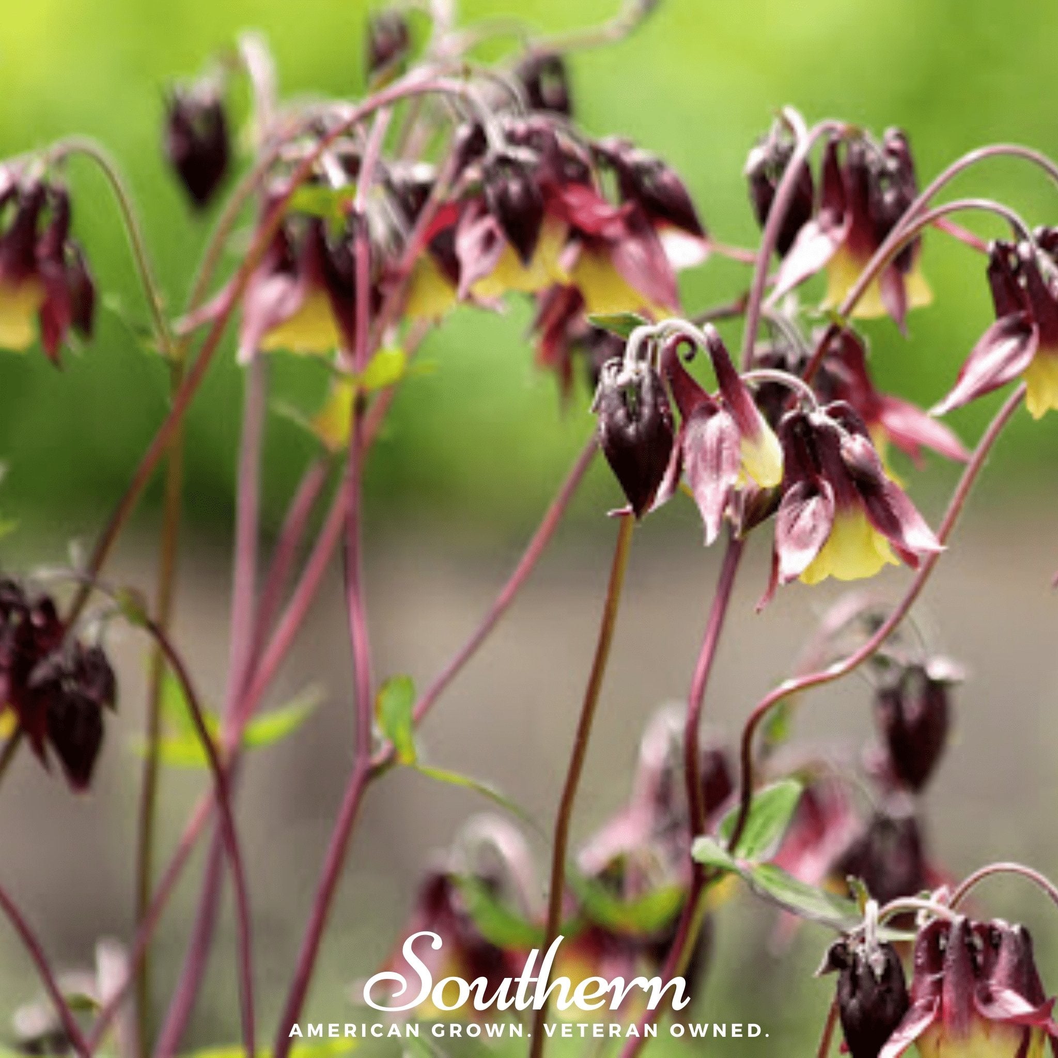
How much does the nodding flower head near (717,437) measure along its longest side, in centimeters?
3.8 cm
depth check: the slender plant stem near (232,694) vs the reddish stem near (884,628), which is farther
the slender plant stem
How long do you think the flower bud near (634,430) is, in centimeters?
2.8 cm
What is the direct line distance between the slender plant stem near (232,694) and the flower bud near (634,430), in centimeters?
23.5 cm
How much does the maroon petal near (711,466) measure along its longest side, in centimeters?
2.3 cm
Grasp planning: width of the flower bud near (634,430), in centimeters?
1.3 cm
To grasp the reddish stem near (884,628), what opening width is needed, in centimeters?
0.2 cm
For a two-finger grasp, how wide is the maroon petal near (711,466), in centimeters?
1.0 cm
